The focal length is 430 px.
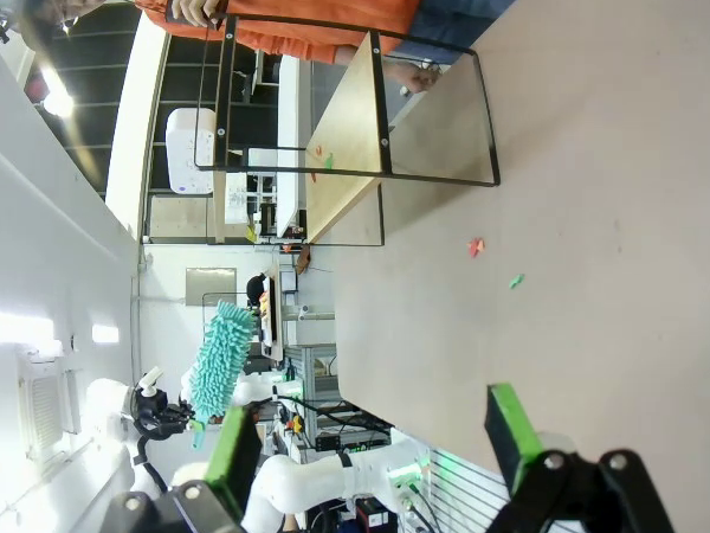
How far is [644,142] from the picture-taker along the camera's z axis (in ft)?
0.986

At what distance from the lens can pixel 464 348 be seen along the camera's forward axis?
59.6 centimetres

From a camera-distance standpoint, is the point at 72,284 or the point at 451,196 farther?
the point at 72,284

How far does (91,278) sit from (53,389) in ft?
4.471

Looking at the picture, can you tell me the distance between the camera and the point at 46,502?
2055 mm

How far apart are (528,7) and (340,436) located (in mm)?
2311

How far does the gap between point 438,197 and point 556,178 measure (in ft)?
0.864

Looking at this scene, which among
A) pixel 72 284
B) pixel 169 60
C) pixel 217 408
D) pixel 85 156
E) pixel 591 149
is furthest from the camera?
pixel 169 60

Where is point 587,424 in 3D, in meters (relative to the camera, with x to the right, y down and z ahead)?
(0.236, 0.159, 0.366)

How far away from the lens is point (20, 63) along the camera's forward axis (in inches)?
155.85

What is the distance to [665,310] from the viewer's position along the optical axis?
0.287 metres

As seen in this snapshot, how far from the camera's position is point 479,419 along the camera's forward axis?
553 mm

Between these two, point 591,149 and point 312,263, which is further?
point 312,263

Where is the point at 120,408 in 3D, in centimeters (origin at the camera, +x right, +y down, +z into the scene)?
(-56.3, 33.6, 87.3)

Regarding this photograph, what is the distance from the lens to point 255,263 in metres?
5.617

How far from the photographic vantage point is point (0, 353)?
6.189ft

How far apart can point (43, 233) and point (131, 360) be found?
2.719 meters

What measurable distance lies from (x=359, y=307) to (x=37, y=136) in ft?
9.369

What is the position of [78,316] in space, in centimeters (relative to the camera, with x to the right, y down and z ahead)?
(-247.3, 44.0, 323.7)

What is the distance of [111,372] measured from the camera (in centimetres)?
404.3

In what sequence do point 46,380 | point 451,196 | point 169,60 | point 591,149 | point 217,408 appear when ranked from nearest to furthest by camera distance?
point 591,149, point 451,196, point 217,408, point 46,380, point 169,60

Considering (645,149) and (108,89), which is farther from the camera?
(108,89)

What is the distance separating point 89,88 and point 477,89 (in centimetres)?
626.9
